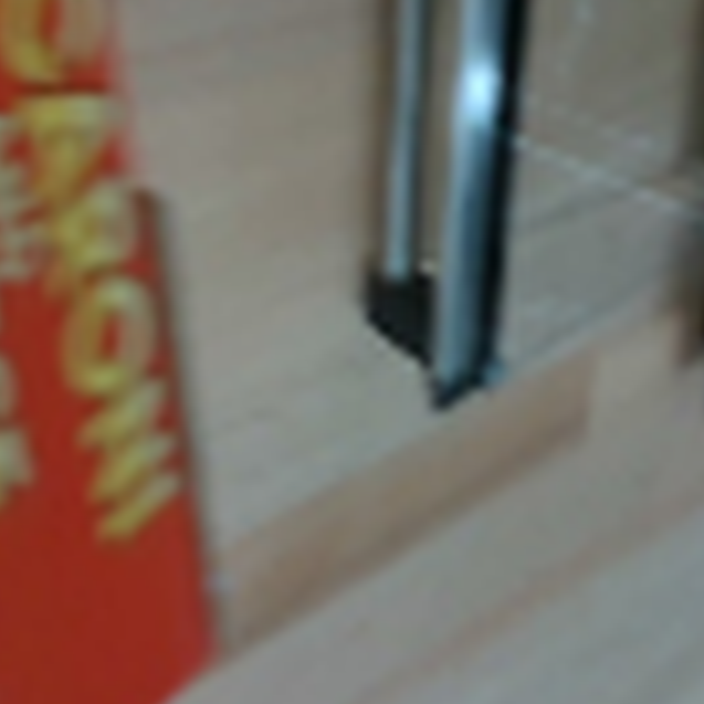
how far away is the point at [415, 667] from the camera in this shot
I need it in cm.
47.8 centimeters
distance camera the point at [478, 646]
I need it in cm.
50.3 centimeters
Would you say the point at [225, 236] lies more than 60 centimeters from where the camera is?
No
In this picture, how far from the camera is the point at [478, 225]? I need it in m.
0.381 meters
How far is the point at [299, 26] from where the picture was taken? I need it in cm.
36.2 centimeters
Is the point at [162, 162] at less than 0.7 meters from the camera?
Yes
